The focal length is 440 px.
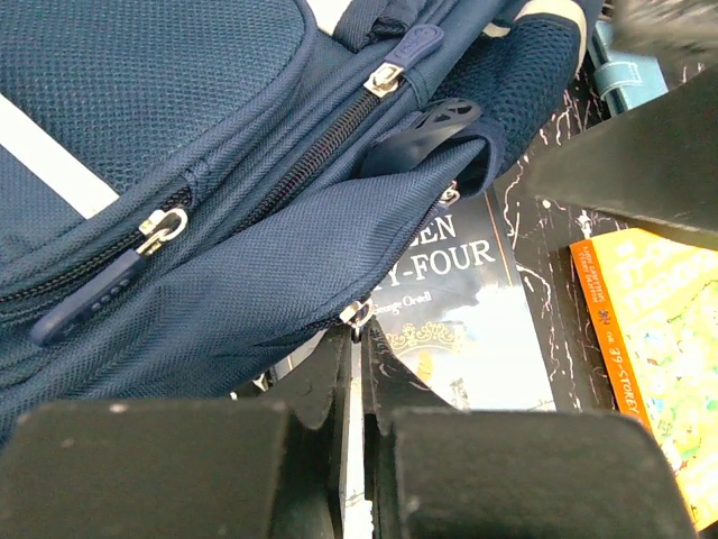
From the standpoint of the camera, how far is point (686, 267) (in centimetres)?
32.0

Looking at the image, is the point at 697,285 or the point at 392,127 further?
the point at 697,285

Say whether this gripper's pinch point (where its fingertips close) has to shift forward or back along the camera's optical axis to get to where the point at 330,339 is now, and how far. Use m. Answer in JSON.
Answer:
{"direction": "back", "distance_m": 0.027}

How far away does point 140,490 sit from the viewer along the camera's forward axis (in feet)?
0.101

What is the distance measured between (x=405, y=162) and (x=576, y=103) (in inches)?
11.17

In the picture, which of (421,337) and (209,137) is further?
(421,337)

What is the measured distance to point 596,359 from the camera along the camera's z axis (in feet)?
0.992

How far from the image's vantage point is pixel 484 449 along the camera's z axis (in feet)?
0.109

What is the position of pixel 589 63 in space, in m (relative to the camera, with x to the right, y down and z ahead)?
(0.192, -0.176, 0.363)

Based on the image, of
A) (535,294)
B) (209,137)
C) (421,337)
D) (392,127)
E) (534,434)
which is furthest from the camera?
(535,294)

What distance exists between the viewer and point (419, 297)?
0.780ft

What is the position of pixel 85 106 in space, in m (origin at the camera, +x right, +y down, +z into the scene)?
(-0.078, -0.048, 0.123)

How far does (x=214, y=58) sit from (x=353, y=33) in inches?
2.20

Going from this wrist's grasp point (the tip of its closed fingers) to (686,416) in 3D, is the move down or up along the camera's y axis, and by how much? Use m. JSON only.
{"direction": "down", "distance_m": 0.076}

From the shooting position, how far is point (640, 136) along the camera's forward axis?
149 millimetres

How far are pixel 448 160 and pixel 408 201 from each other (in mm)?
21

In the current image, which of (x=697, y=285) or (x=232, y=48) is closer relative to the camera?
(x=232, y=48)

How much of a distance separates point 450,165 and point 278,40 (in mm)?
67

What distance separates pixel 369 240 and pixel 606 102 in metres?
0.341

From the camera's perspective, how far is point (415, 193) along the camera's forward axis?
0.444 feet

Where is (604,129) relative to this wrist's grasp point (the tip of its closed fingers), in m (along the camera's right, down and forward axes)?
(0.090, -0.072, 0.008)

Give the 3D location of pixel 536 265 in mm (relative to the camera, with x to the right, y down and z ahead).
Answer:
(121, -6, 300)

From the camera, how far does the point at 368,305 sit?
13.0 centimetres

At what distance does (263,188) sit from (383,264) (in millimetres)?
43

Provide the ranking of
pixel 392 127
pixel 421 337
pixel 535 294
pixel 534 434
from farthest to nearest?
pixel 535 294
pixel 421 337
pixel 392 127
pixel 534 434

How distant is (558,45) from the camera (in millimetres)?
167

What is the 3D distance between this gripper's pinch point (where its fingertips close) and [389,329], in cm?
8.3
